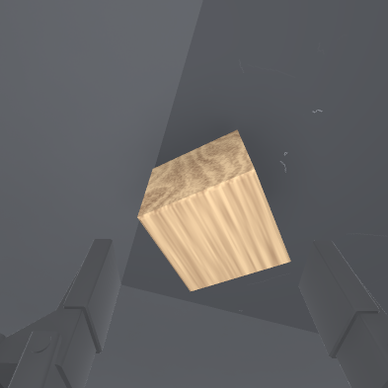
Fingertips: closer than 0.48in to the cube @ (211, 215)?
no
